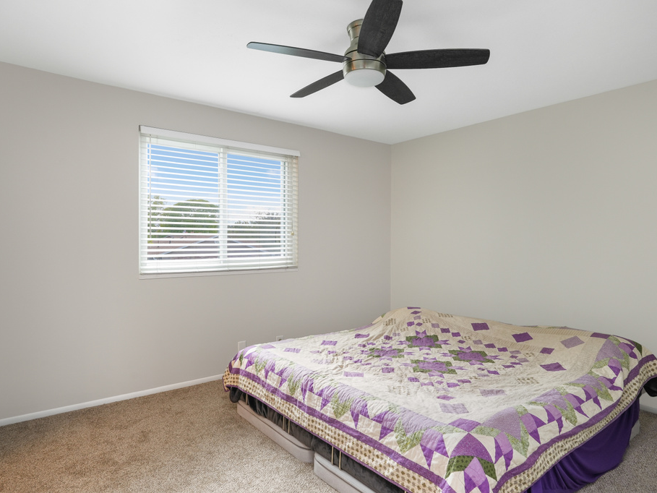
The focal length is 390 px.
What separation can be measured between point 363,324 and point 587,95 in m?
3.18

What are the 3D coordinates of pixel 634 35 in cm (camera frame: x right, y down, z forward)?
(183, -126, 235)

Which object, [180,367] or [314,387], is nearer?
[314,387]

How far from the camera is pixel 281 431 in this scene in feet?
8.09

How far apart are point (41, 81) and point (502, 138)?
3.98 metres

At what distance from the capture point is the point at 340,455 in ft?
6.63

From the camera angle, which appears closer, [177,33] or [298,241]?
[177,33]

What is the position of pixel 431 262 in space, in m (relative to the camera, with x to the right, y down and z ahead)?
(1.20, 0.18, 4.56)

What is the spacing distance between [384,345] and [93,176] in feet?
8.69

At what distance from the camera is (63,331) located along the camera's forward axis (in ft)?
9.53

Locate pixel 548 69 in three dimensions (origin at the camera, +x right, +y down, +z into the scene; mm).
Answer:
(1568, -1267, 2796)

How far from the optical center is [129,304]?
318cm

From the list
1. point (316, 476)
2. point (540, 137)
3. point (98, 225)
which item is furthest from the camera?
point (540, 137)

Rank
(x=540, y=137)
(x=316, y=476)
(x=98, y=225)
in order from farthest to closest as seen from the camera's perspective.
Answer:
(x=540, y=137), (x=98, y=225), (x=316, y=476)

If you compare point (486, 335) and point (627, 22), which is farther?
point (486, 335)

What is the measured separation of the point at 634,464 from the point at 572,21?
2.55 metres

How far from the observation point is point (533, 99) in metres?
3.40

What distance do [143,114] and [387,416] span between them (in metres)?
3.00

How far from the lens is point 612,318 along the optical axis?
3.20 metres

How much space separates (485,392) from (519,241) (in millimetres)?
2111

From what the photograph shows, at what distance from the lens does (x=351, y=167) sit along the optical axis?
4651mm

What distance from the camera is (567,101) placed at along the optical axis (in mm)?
3438

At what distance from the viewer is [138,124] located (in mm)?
3232
